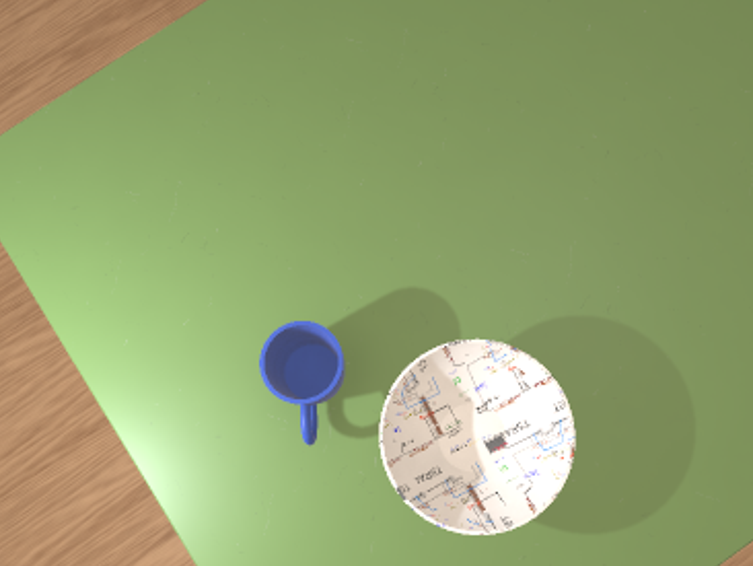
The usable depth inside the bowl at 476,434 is 5.1 centimeters.
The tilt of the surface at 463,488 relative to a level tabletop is 39°.
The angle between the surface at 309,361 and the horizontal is 0°.
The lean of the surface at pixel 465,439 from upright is 90°.
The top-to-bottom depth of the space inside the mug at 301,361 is 6.6 centimeters.
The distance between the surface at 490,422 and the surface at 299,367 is 19.9 centimeters.
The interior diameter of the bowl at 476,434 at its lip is 17.0 centimeters.
